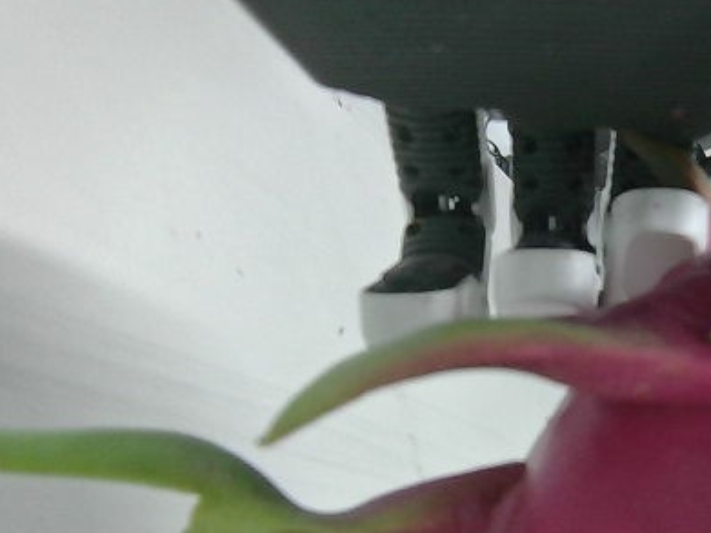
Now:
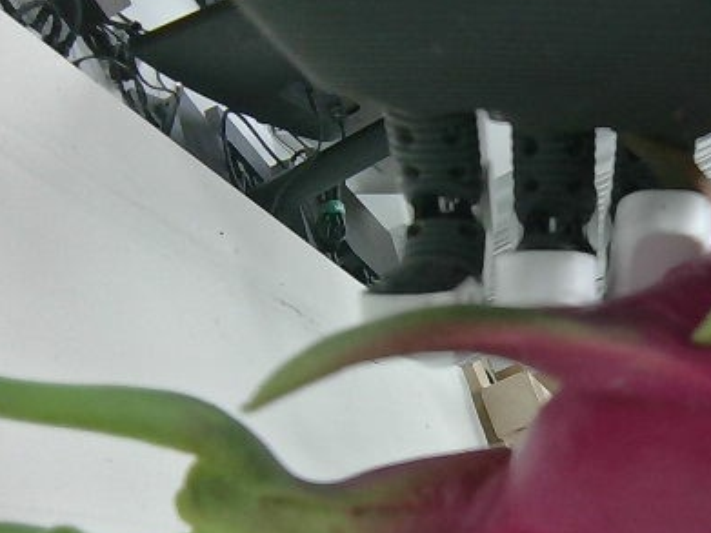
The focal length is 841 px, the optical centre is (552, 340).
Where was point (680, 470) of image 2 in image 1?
moved
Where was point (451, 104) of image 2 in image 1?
on the gripper
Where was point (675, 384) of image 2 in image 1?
moved
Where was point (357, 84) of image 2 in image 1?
on the gripper
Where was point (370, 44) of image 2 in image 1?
on the gripper
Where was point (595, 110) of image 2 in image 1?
on the gripper
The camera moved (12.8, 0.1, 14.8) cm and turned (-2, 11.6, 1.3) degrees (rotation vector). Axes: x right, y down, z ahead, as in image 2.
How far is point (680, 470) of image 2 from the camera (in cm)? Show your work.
Match in image 1: it moved, so can't triangulate
Depth: about 9.3 cm
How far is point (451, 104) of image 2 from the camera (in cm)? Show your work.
Match in image 1: it moves with the camera, so can't triangulate
Depth: about 9.8 cm
